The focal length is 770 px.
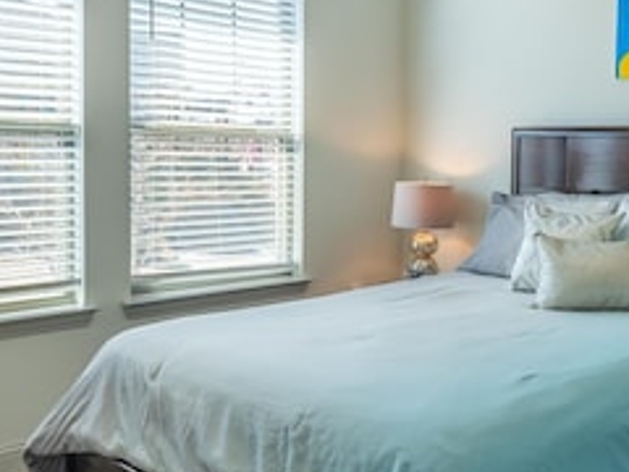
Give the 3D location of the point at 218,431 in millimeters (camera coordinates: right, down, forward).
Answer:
(-198, 450, 1947)

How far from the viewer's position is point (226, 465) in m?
1.90

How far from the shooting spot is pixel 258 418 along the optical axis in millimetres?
1851

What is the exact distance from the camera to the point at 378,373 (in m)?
1.91

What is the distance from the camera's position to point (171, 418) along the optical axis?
6.87 feet

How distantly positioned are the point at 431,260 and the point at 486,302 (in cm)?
140

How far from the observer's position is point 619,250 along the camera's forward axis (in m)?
2.59

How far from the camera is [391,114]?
4531 millimetres

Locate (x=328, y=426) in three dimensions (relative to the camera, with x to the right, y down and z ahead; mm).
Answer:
(45, 398, 1697)

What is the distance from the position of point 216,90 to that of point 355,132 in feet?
2.76

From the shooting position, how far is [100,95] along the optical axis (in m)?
3.52

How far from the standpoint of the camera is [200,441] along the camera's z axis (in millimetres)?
1990

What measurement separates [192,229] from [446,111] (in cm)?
149

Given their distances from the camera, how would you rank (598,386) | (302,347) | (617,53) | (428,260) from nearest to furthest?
(598,386) → (302,347) → (617,53) → (428,260)

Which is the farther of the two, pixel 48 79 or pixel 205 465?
pixel 48 79

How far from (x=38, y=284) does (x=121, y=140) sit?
0.66 m

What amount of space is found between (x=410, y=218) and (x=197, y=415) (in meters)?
2.23

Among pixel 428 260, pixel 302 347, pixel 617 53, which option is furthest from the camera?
pixel 428 260

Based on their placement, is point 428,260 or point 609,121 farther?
point 428,260

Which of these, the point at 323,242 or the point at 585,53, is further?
the point at 323,242

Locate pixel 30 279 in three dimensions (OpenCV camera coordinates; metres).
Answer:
(-1.07, 0.16, 3.51)

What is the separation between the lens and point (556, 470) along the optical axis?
156 centimetres

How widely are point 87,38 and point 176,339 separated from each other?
1.68 metres
